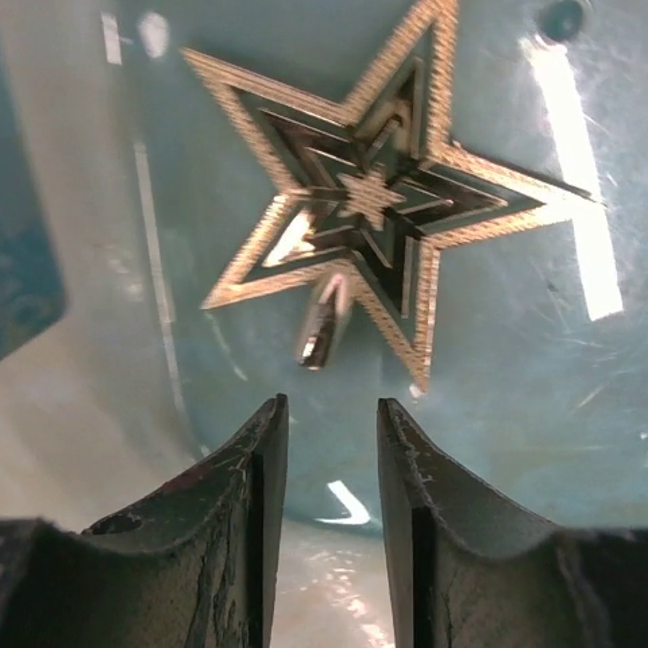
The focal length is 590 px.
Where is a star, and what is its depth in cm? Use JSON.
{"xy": [388, 196], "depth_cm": 13.4}
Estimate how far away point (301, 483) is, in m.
0.18
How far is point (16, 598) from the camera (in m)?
0.03
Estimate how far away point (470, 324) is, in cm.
14.9
